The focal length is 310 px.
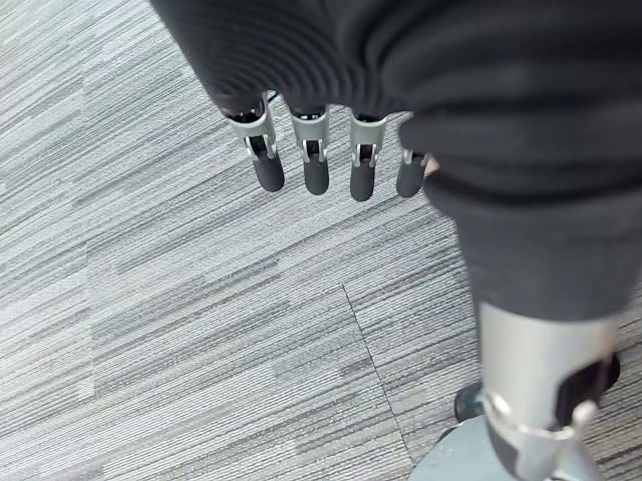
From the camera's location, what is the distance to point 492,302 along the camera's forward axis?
7.0 centimetres

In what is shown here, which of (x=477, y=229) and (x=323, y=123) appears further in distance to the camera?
(x=323, y=123)

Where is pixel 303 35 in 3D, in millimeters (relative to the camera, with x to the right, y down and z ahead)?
(-5, -47, 65)

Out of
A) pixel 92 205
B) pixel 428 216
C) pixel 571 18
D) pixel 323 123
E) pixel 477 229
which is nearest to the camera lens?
pixel 571 18

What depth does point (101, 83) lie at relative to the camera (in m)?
0.735

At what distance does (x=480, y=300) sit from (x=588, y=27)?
5.1 centimetres

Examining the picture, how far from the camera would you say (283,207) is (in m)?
0.525

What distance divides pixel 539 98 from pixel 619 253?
3.2 centimetres

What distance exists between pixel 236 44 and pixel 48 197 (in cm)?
82.8

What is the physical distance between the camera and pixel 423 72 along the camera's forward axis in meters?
0.057

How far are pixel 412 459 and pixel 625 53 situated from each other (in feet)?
1.452

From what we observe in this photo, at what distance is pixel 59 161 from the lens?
2.263 ft

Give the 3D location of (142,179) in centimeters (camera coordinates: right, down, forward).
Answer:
(-36.1, -15.6, 61.3)

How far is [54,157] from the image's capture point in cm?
69.9

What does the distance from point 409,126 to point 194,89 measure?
2.404ft

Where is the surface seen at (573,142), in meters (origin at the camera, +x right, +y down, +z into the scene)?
(0.038, -0.018, 0.048)

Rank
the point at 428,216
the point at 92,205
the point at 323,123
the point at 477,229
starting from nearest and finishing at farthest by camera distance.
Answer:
the point at 477,229
the point at 323,123
the point at 428,216
the point at 92,205

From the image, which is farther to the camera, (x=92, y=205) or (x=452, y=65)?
(x=92, y=205)

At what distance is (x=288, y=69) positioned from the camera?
7.5 centimetres

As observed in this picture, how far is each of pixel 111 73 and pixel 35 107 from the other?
233 millimetres

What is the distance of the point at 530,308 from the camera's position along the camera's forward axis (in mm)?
64

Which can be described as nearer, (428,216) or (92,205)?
(428,216)

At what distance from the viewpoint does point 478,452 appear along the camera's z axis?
17.0 cm
